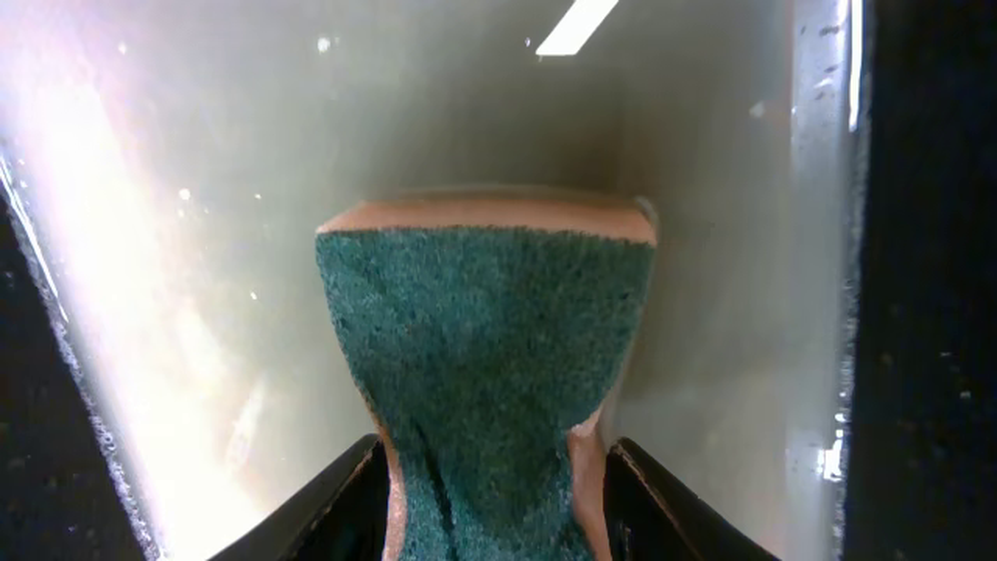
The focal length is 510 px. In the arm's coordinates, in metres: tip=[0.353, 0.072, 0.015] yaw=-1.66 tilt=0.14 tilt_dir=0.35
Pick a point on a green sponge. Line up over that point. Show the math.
Green sponge: at (486, 314)
Where the gripper would land: (492, 464)
Gap right in the image ≈ 0.000 m
Gap up in the image ≈ 0.034 m
Image right, in the arm's axes = (cos(yaw), sin(yaw)) = (cos(-1.66), sin(-1.66)) = (-0.089, -0.996)
Image up, in the arm's axes = (-sin(yaw), cos(yaw)) = (0.996, -0.089)
Move = gap right · image right + gap up · image up = 0.000 · (-0.089, -0.996) + 0.034 · (0.996, -0.089) = (0.034, -0.003) m
Target = tip + move = (0.353, 0.072) + (0.034, -0.003) = (0.387, 0.069) m
Distance to move = √(0.034² + (-0.003)²) = 0.034 m
Lined up to begin with (within 0.02 m)? 0.034 ≥ 0.02, so no
